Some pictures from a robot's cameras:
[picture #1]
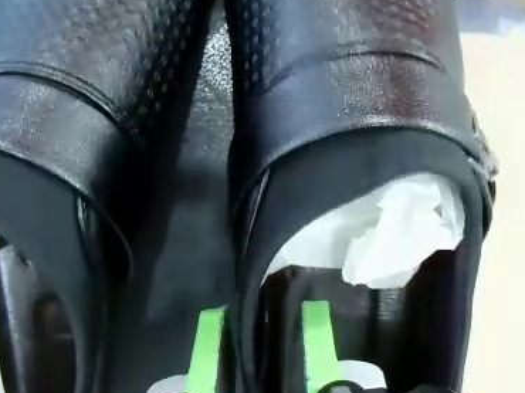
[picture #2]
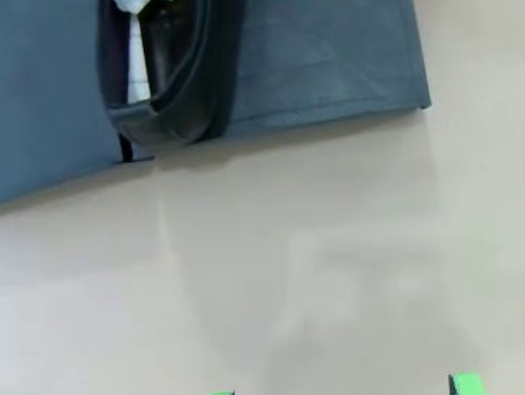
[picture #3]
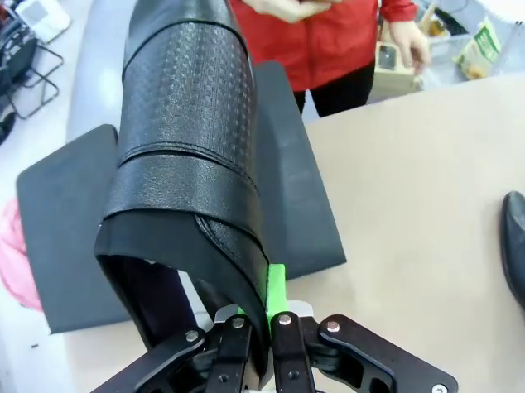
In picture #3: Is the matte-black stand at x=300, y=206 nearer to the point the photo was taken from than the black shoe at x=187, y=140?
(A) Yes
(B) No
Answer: B
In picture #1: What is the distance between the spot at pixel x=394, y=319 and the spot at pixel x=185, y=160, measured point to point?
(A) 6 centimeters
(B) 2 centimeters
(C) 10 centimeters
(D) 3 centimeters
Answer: C
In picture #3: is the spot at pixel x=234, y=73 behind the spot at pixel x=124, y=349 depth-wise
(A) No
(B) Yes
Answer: A
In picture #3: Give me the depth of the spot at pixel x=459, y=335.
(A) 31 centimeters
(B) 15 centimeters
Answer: A
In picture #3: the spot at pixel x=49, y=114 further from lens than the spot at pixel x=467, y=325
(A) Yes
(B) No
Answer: A
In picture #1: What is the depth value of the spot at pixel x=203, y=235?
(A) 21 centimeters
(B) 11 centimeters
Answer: A
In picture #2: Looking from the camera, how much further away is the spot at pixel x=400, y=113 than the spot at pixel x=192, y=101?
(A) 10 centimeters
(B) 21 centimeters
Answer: A
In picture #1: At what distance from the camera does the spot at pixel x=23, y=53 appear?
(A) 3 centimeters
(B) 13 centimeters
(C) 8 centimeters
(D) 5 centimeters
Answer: B
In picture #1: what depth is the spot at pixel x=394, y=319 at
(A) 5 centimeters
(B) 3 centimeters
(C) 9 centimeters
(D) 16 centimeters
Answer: D
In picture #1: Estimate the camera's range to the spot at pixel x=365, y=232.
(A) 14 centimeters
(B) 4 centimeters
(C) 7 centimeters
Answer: A
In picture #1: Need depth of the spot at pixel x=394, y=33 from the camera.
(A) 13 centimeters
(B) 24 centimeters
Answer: A
